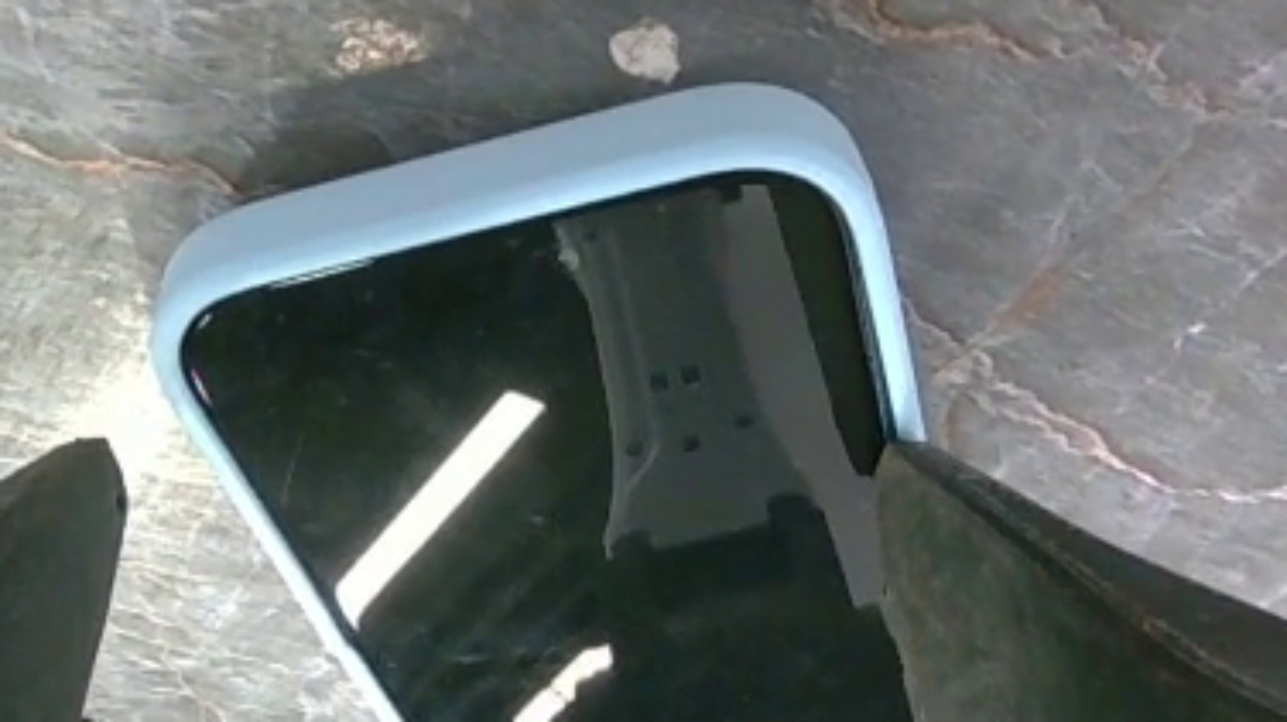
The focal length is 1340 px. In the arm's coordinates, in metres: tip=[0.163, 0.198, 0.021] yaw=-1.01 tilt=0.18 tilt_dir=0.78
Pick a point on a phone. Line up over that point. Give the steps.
Phone: at (545, 398)
Spot straight below the gripper: (498, 449)
Offset right in the picture ≈ 0.005 m
Offset up in the picture ≈ 0.008 m
Picture right, in the arm's axes = (cos(yaw), sin(yaw)) = (cos(-1.01), sin(-1.01)) = (0.532, -0.847)
Picture up, in the arm's axes = (-sin(yaw), cos(yaw)) = (0.847, 0.532)
Move = offset right · picture right + offset up · picture up = 0.005 · (0.532, -0.847) + 0.008 · (0.847, 0.532) = (0.009, 0.000) m
Target = tip + move = (0.163, 0.198) + (0.009, 0.000) = (0.172, 0.198) m
Length of the move = √(0.009² + 0.000²) = 0.009 m
Lined up before moving (within 0.02 m)? 0.009 < 0.02, so yes
